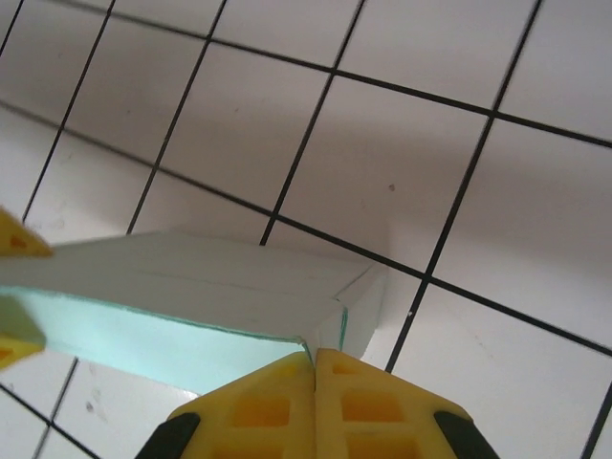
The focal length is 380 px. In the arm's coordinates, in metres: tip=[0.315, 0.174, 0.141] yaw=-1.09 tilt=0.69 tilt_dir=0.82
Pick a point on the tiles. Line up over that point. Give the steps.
Tiles: pixel (430, 142)
Going straight down, the gripper lands at: (371, 332)
Error right in the image: about 0.039 m
Error up in the image: about 0.107 m
Image right, in the arm's axes = (cos(yaw), sin(yaw)) = (cos(-1.09), sin(-1.09)) = (0.462, -0.887)
Image up, in the arm's axes = (-sin(yaw), cos(yaw)) = (0.887, 0.462)
Move = error right * image right + error up * image up = 0.039 * (0.462, -0.887) + 0.107 * (0.887, 0.462) = (0.113, 0.015) m
Goal = tip + move = (0.315, 0.174) + (0.113, 0.015) = (0.428, 0.189) m
Length of the move = sqrt(0.113^2 + 0.015^2) = 0.114 m
Lined up to begin with (within 0.02 m)? 0.114 >= 0.02, so no
